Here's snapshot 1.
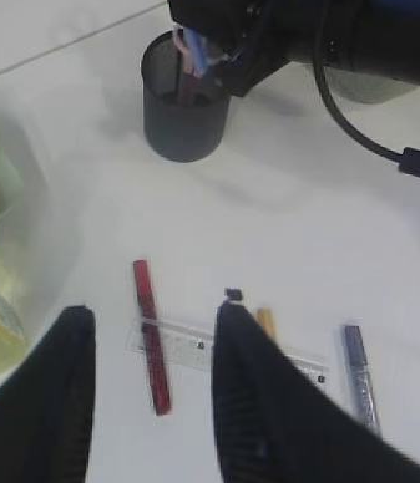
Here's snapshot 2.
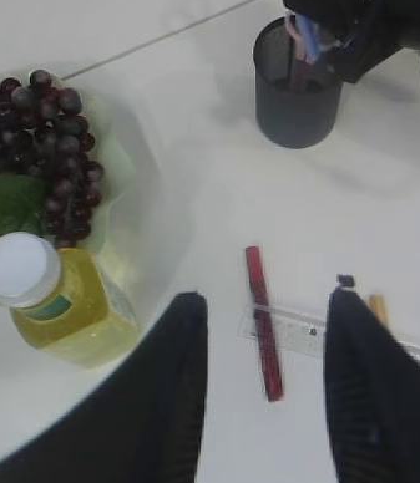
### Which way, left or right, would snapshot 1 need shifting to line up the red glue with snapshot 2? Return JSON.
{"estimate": "right"}

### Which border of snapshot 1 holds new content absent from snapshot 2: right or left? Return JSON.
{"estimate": "right"}

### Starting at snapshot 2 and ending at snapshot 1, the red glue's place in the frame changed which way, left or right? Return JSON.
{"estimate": "left"}

